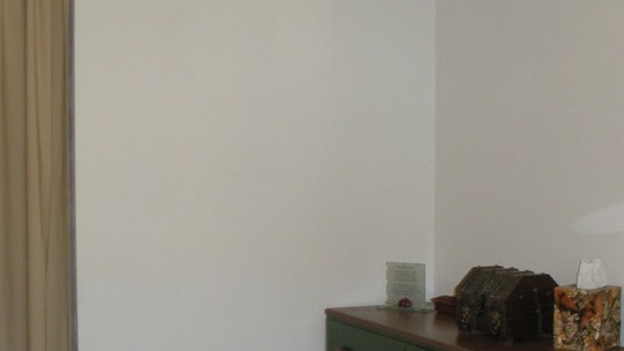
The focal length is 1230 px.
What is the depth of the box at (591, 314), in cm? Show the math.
Edge pixels: (553, 318), (621, 318)
Physical size: about 16.9 cm
Size in the image = 621 - 553 = 68 px
Distance from the camera = focal length * physical size / size in the image = 1230 * 16.9 / 68 = 305.7 cm
